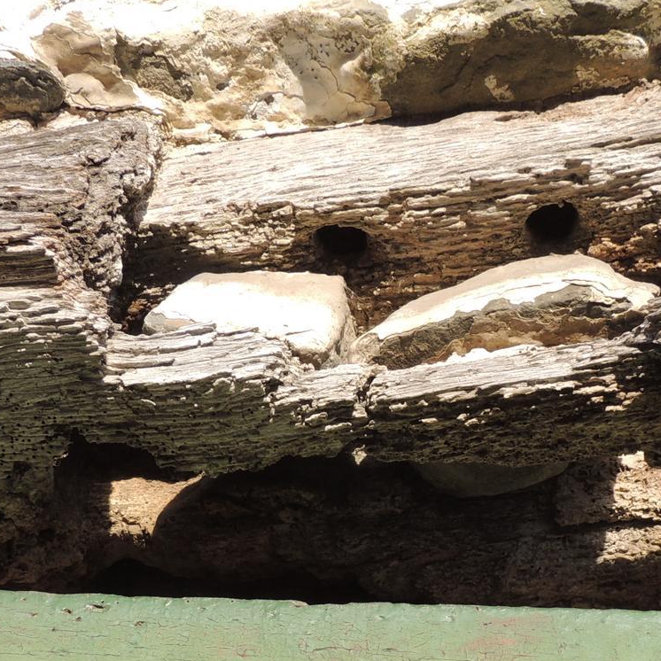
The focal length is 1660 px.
| the white stone at pixel 509,312 longest visible dimension | 3.9 inches. |
| the white stone at pixel 509,312 distance from viewpoint | 21.1 inches. |
